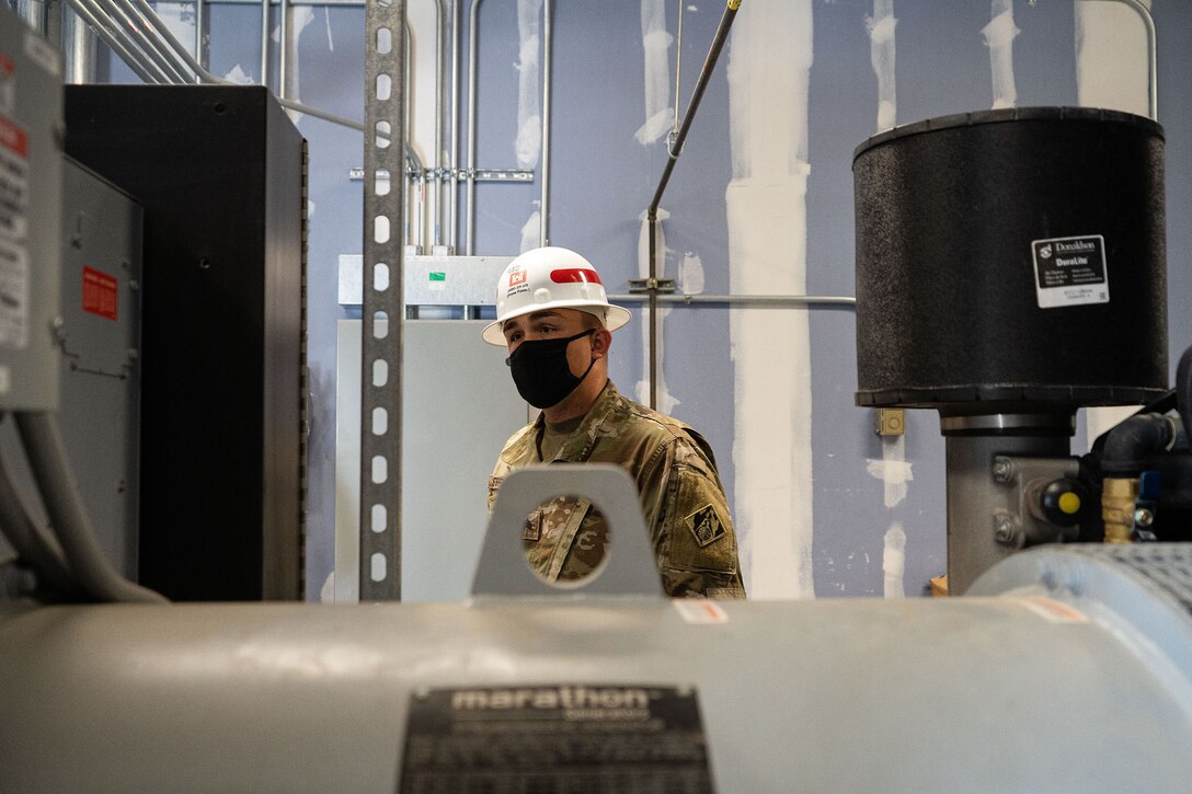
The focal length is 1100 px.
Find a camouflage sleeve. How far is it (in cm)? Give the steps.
Pixel: (692, 526)
Endpoints: (673, 444), (709, 597)
Size in pixels = sqrt((709 - 673)^2 + (597 - 444)^2) = 157 px
Physical size ≈ 30.9 cm
Distance = focal length * physical size / size in pixels = 1100 * 30.9 / 157 = 216.5 cm
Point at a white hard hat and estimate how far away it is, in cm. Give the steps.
Pixel: (551, 290)
Endpoints: (497, 294), (604, 286)
Size in pixels = sqrt((604 - 497)^2 + (294 - 286)^2) = 107 px
Physical size ≈ 23.9 cm
Distance = focal length * physical size / size in pixels = 1100 * 23.9 / 107 = 245.7 cm
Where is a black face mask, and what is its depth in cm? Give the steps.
Pixel: (546, 370)
Endpoints: (517, 391), (595, 332)
Size in pixels = sqrt((595 - 517)^2 + (391 - 332)^2) = 98 px
Physical size ≈ 20.7 cm
Distance = focal length * physical size / size in pixels = 1100 * 20.7 / 98 = 232.3 cm
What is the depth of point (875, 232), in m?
1.594
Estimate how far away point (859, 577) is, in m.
3.678
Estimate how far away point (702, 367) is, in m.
3.685
